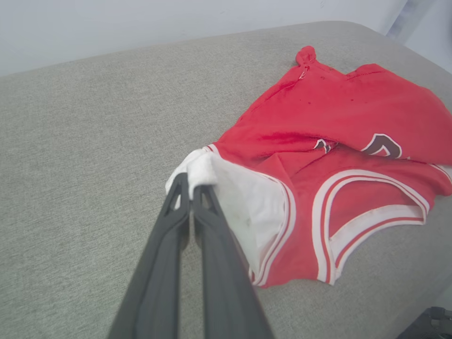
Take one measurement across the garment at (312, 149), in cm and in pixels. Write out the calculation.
Physical size ≈ 20.8 cm
Opposite edges: (262, 95), (385, 227)
Size in the image = √((385 - 262)² + (227 - 95)²) = 180 px
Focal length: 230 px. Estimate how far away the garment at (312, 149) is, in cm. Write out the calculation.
Distance from the camera = focal length × physical size / size in the image = 230 × 20.8 / 180 = 26.6 cm
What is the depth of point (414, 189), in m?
0.248
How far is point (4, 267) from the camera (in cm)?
18.0
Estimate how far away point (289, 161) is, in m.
0.235
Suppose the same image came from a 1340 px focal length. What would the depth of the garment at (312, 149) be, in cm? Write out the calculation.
Distance from the camera = focal length × physical size / size in the image = 1340 × 20.8 / 180 = 154.8 cm
